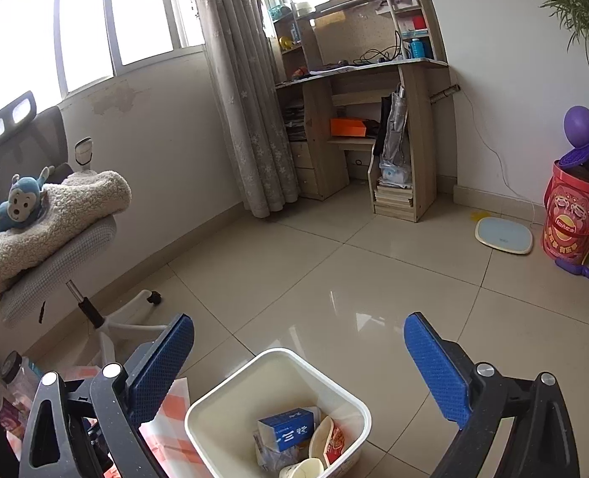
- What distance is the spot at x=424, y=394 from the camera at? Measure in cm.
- approx. 48.1 cm
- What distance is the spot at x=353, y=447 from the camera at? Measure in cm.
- approx. 24.0 cm
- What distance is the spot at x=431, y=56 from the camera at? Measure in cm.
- approx. 84.9 cm
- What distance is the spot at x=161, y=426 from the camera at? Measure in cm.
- approx. 32.5 cm
